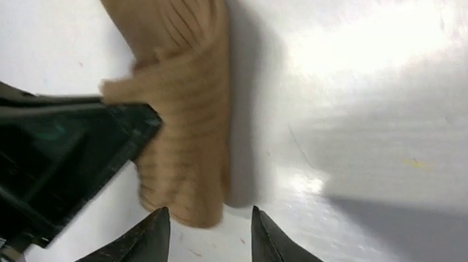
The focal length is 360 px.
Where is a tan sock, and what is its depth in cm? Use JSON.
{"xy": [162, 0], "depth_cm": 19.1}
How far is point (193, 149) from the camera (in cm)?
17.3
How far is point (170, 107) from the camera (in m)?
0.162
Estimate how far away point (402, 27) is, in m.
0.116
